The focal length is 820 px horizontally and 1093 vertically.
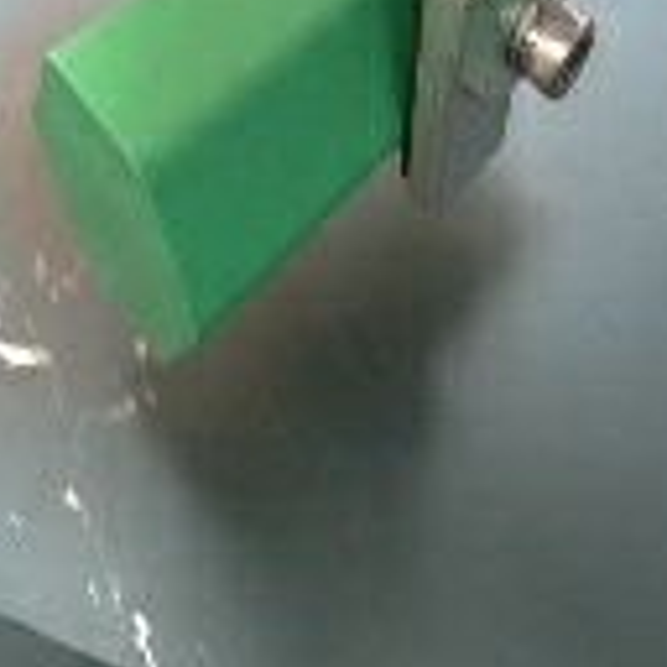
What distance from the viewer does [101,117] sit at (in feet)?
0.32

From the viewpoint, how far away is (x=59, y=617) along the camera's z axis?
0.15 metres

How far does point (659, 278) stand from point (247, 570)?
4.06 inches

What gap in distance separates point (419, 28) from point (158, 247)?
0.147ft

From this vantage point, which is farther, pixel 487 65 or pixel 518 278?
pixel 518 278

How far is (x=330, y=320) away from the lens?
0.570 ft

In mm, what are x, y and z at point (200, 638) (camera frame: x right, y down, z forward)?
(-23, 40, 147)

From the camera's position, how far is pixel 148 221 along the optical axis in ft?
0.33

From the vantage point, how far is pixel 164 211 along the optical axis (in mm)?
99

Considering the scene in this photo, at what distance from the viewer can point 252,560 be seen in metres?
0.15

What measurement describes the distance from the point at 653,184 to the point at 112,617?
0.14 meters

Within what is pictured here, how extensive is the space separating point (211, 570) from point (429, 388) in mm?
52

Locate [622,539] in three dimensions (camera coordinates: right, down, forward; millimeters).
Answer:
(55, 29, 159)

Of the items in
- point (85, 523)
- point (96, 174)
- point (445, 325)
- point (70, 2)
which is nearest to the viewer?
point (96, 174)

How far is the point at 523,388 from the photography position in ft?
0.56

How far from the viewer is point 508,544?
0.16m

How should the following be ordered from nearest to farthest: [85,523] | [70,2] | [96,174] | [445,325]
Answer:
1. [96,174]
2. [85,523]
3. [445,325]
4. [70,2]

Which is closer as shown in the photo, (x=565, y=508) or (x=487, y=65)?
(x=487, y=65)

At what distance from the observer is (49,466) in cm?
15.7

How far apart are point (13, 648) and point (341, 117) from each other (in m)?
0.08

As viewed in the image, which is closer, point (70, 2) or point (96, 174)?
point (96, 174)

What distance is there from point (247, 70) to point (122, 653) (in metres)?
0.08

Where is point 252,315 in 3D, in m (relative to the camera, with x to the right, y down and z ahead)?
(-0.017, -0.003, 0.173)
